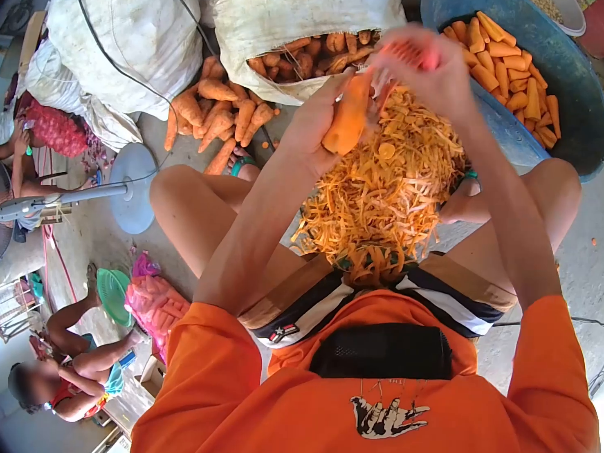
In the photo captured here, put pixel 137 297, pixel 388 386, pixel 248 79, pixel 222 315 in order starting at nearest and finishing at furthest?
pixel 388 386 < pixel 222 315 < pixel 248 79 < pixel 137 297

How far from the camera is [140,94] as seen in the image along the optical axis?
0.570m

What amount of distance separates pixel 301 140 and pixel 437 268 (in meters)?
0.318

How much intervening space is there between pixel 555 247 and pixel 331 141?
373mm

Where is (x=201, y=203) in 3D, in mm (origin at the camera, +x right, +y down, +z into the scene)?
(-143, -32, 339)

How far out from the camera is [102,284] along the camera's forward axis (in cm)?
107.0

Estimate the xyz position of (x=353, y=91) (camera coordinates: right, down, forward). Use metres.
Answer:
(0.053, -0.150, 0.247)

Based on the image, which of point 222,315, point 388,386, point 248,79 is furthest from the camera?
point 248,79

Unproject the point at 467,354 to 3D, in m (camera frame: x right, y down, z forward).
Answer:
(0.264, 0.211, 0.309)

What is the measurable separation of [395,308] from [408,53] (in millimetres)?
360

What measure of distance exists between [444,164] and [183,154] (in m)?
0.930

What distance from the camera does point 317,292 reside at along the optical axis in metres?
0.425

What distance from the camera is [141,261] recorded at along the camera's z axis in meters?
1.021

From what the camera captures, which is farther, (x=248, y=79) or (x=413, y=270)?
(x=248, y=79)

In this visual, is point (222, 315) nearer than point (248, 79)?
Yes

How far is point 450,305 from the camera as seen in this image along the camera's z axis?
341 millimetres

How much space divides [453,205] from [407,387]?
1.934 ft

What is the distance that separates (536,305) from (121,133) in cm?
135.4

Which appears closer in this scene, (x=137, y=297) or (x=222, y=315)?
(x=222, y=315)

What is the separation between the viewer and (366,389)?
221 millimetres

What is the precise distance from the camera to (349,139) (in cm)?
25.8

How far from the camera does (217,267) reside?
0.982ft

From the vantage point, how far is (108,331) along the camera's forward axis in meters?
1.311
